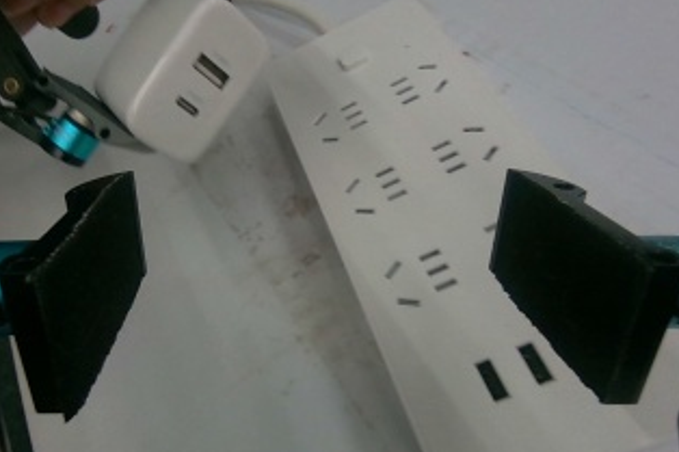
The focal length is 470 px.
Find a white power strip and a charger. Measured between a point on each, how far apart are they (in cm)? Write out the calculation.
White power strip: pixel (409, 139), depth ≈ 19.8 cm
Charger: pixel (187, 57), depth ≈ 13.4 cm
Offset in the image plane ≈ 8.2 cm
Depth offset = 19.8 - 13.4 = 6.4 cm
Distance = √(offset in the image plane² + depth offset²) = √(8.2² + 6.4²) = 10.4 cm
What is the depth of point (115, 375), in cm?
22.9
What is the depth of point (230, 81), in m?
0.140
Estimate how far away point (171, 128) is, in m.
0.139
